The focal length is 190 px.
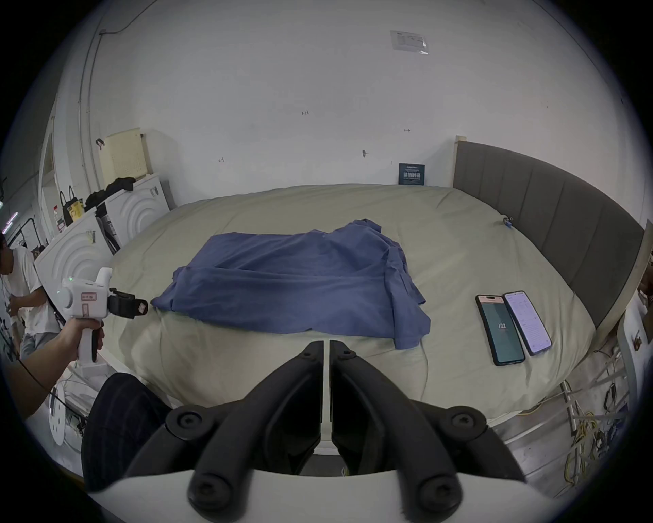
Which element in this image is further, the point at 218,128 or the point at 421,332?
the point at 218,128

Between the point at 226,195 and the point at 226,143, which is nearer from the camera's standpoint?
the point at 226,143

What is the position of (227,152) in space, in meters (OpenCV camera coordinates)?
(-0.690, -0.755, 1.085)

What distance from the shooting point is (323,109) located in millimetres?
908

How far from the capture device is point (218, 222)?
0.76 metres

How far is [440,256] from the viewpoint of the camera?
1.437 feet

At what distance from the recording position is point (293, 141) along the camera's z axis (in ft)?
3.39

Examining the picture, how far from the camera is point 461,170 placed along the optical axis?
2.786 ft

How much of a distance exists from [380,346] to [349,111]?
119.0 centimetres

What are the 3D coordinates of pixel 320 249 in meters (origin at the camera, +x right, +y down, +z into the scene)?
(-0.017, -0.032, 0.493)

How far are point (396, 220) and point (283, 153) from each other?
34.67 inches

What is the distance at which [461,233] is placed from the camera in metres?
0.51

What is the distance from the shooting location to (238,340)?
304 millimetres

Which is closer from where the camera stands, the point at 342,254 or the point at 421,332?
the point at 421,332

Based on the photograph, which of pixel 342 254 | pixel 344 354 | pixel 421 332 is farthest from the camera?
pixel 342 254

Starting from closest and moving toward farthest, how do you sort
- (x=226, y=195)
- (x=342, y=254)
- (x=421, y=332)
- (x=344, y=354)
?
(x=344, y=354), (x=421, y=332), (x=342, y=254), (x=226, y=195)

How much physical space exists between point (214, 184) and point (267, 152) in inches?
19.85

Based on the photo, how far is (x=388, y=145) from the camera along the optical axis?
99.7 centimetres

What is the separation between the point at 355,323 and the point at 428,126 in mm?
1234

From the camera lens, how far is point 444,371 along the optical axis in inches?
9.01

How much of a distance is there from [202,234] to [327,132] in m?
0.89

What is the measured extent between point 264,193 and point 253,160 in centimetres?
31.4

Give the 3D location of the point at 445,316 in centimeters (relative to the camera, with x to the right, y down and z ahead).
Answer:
(22.0, 10.2, 30.6)
